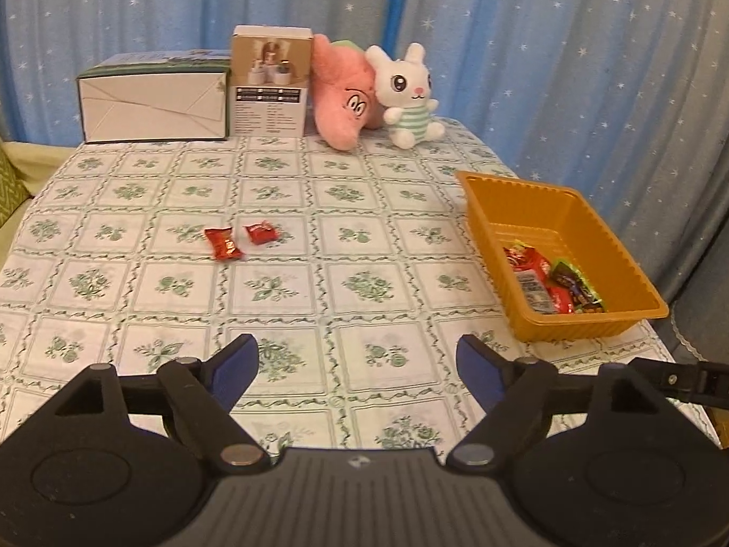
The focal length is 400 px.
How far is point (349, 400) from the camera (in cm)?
30.7
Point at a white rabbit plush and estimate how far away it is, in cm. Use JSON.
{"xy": [402, 82], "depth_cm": 63.5}
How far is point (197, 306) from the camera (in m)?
0.357
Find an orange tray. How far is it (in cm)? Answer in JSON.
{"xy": [553, 218], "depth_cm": 55.7}
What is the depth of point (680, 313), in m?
1.006
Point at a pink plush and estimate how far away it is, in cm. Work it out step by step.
Location: (346, 103)
Endpoints: (312, 94), (374, 87)
Size in pixels = sqrt((374 - 312)^2 + (94 - 87)^2) = 62 px
Physical size: about 11.0 cm
Depth = focal length * physical size / size in pixels = 400 * 11.0 / 62 = 71.0 cm
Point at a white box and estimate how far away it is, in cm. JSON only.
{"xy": [136, 96], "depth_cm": 54.9}
